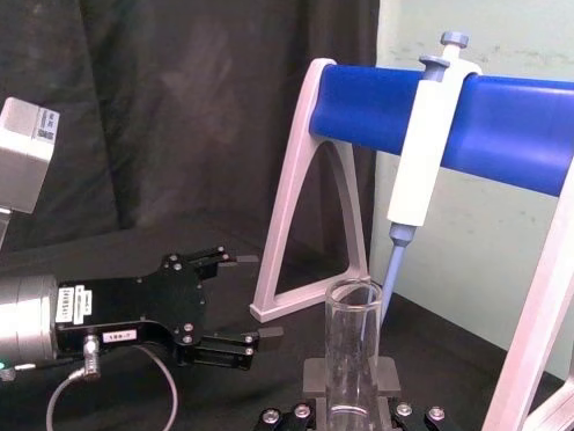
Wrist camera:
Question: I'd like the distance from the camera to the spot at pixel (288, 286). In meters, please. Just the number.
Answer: 0.59

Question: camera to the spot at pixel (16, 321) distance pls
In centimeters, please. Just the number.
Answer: 28

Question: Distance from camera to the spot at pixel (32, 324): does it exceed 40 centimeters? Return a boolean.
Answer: False

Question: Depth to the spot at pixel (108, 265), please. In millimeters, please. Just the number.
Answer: 630

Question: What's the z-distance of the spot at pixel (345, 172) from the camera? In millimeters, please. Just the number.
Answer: 509

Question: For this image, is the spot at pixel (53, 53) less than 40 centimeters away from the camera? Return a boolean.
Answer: False

